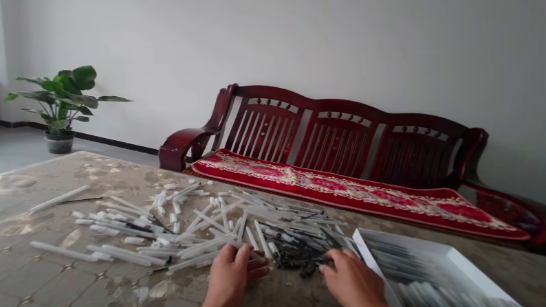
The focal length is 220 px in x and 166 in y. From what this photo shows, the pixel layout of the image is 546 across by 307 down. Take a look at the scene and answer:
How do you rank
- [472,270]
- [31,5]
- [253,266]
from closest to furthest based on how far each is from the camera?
[253,266] < [472,270] < [31,5]

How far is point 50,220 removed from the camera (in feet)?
1.425

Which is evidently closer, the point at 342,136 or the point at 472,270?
the point at 472,270

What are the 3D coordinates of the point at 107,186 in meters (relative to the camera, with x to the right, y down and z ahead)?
(-0.451, 0.116, 0.577)

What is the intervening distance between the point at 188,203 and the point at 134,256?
0.663 ft

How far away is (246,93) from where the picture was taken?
4.636 ft

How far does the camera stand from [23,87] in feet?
5.576

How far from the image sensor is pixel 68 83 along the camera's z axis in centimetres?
141.4

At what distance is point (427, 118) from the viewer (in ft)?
4.925

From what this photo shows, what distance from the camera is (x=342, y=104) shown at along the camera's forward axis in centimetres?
147.8

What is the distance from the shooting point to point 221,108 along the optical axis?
56.87 inches

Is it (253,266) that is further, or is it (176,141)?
(176,141)

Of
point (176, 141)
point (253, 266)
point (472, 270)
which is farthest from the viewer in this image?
point (176, 141)

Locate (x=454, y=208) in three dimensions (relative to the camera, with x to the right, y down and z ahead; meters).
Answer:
(1.006, 0.395, 1.348)

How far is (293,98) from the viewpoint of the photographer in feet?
4.704

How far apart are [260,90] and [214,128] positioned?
0.463m

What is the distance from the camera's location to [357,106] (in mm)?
1488

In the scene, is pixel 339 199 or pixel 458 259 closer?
pixel 458 259

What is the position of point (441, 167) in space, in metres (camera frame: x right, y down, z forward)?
(1.124, 0.108, 1.561)

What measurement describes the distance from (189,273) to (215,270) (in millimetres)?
81

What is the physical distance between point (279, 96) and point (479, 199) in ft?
4.740

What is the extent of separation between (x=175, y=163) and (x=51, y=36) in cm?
181.8

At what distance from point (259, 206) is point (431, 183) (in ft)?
4.648
